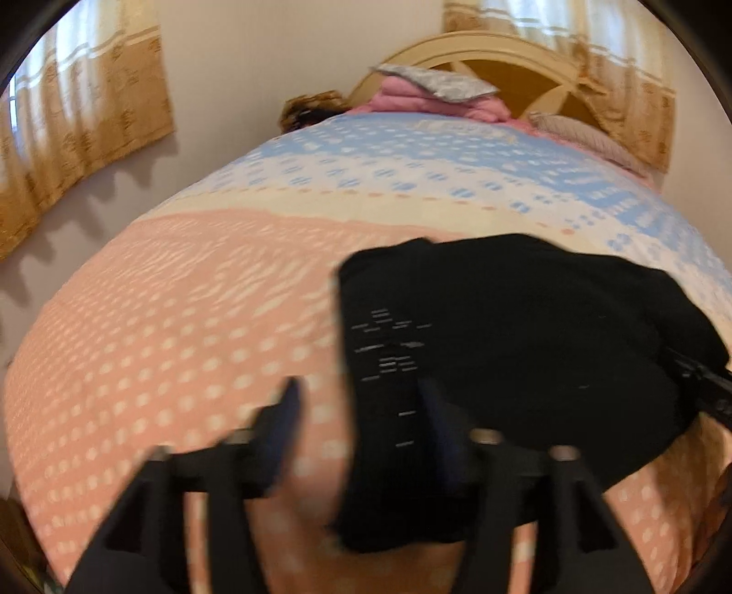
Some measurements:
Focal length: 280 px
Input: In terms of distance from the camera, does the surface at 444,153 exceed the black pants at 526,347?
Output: Yep
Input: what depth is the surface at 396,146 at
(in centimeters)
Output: 46.0 centimeters
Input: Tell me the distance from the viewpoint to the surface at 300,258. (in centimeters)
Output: 21.6 centimeters
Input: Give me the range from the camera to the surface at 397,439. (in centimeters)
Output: 9.4 centimeters
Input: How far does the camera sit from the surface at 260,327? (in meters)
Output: 0.167 meters
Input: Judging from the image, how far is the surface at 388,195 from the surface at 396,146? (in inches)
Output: 9.7 inches
